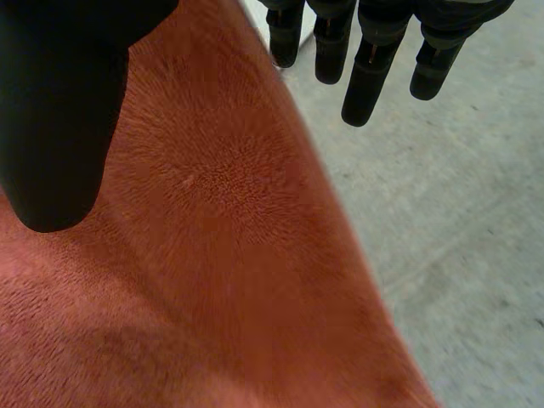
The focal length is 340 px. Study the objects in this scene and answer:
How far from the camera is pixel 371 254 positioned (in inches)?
21.58

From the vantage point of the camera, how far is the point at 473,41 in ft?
1.771
